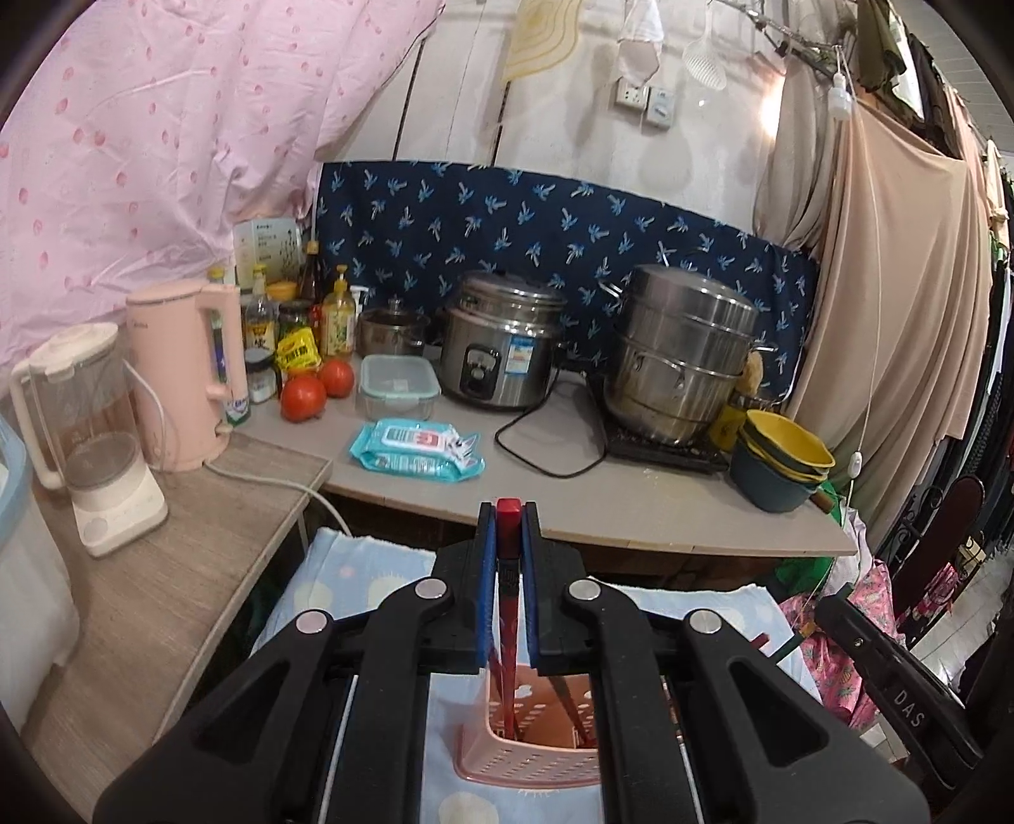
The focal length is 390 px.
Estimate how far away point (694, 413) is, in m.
0.681
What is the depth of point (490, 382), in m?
0.753
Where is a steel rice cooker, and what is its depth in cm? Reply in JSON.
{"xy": [501, 349], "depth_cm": 72.9}
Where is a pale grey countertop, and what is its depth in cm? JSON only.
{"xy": [634, 501], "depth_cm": 61.8}
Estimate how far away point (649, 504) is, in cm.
61.9
